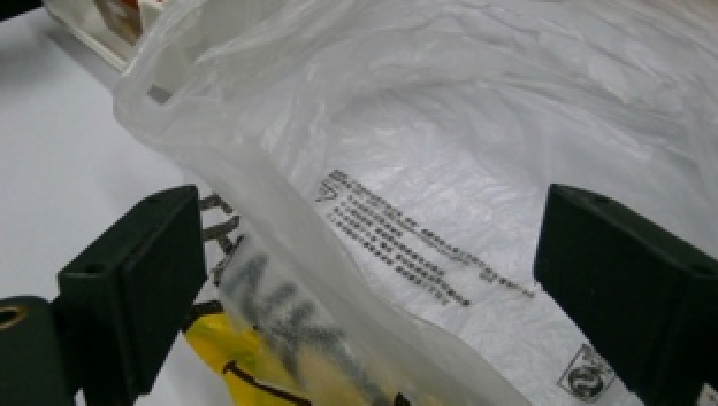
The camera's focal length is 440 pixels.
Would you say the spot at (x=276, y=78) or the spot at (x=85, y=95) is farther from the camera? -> spot at (x=85, y=95)
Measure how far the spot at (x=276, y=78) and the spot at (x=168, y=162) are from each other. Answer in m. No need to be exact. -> 0.09
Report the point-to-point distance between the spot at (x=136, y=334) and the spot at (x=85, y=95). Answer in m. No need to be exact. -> 0.34
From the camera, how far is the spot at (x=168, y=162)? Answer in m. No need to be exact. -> 0.27
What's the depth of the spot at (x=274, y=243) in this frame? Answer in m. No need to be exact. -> 0.15
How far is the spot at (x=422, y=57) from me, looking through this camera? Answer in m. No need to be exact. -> 0.28
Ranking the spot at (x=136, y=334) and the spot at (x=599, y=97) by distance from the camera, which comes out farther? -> spot at (x=599, y=97)
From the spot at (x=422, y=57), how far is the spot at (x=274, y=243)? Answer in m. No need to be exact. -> 0.18
